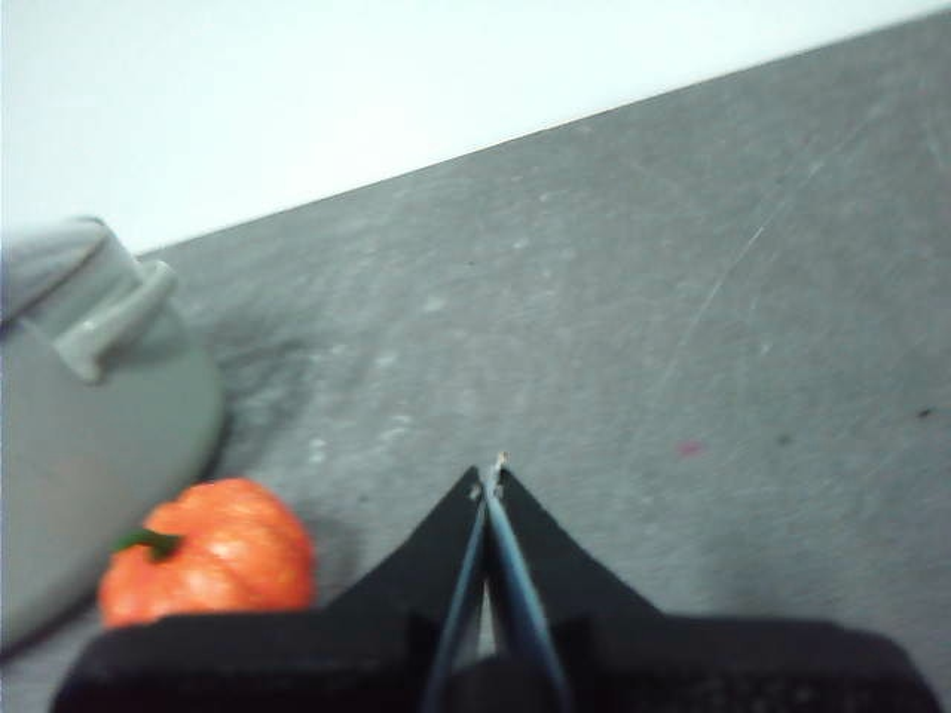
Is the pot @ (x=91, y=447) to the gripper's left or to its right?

The pot @ (x=91, y=447)? left.

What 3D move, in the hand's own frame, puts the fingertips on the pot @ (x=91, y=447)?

Shift 0.183 m to the left, 0.081 m down and 0.161 m forward.

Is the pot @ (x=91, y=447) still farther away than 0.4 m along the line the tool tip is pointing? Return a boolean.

False

